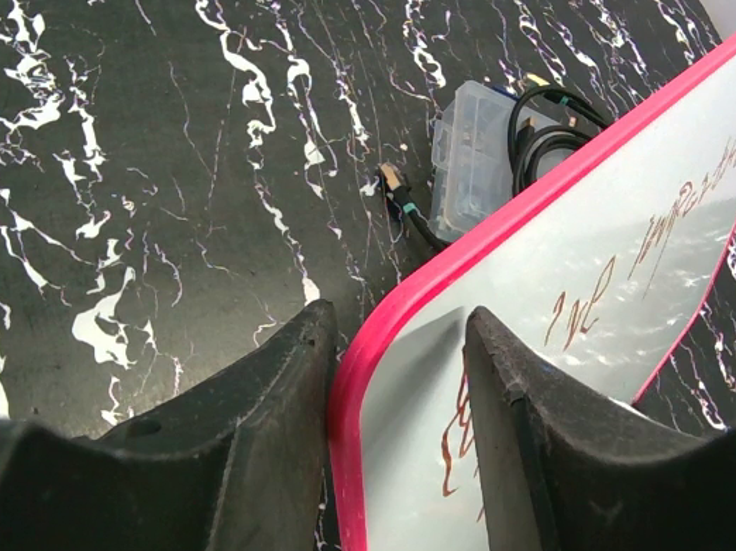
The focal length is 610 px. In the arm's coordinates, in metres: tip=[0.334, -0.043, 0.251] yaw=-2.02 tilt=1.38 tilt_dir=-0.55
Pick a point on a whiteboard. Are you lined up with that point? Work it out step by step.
Whiteboard: at (591, 261)
Where the gripper would land if it went straight down: (398, 312)
Offset right in the image ≈ 0.082 m
Offset up in the image ≈ 0.039 m
Image right, in the arm's axes = (cos(yaw), sin(yaw)) = (cos(-2.02), sin(-2.02)) = (-0.434, -0.901)
Image up, in the arm's axes = (-sin(yaw), cos(yaw)) = (0.901, -0.434)
Move = offset right × image right + offset up × image up = 0.082 × (-0.434, -0.901) + 0.039 × (0.901, -0.434) = (0.000, -0.091) m
New position = tip + move = (0.334, -0.043) + (0.000, -0.091) = (0.334, -0.134) m
Distance to move = √(0.000² + (-0.091)²) = 0.091 m
Lined up (within 0.02 m)? 0.091 ≥ 0.02, so no
